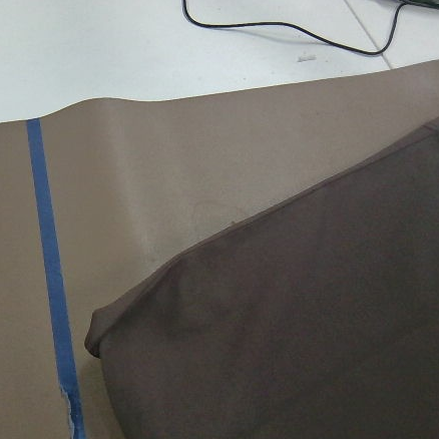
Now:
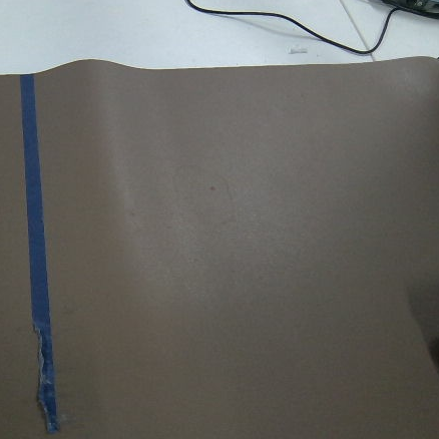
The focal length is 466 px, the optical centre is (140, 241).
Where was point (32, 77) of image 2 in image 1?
[38, 122]
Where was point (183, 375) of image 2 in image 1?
[221, 431]
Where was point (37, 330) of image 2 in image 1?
[65, 393]
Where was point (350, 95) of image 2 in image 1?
[368, 109]
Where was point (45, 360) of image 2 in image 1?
[76, 426]
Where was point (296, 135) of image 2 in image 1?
[315, 158]
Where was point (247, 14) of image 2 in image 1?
[250, 25]
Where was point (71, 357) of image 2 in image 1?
[102, 420]
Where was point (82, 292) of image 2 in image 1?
[108, 348]
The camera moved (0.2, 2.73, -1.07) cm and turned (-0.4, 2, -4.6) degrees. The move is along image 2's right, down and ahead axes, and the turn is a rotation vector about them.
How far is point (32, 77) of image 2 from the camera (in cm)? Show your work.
In image 1: (38, 122)
Lens distortion: small
Without the rotation = (38, 122) rotated by (0.4, -2, 4.6) degrees = (31, 109)
Disparity in y = 109 - 77 = 32 px
Pixels from centre = 109 - 241 = -132 px
Depth = (focal length * move down - pixels from centre * move ahead) / disparity = (466 * 2.73 - (-132) * (-1.07)) / 32 = (1272.18 - 141.24) / 32 = 1130.94 / 32 = 35.3 cm
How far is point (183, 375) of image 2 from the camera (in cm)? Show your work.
In image 1: (221, 431)
Lens distortion: small
Without the rotation = (221, 431) rotated by (0.4, -2, 4.6) degrees = (189, 431)
Disparity in y = 431 - 375 = 56 px
Pixels from centre = 431 - 241 = 190 px
Depth = (focal length * move down - pixels from centre * move ahead) / disparity = (466 * 2.73 - 190 * (-1.07)) / 56 = (1272.18 - (-203.3)) / 56 = 1475.48 / 56 = 26.3 cm
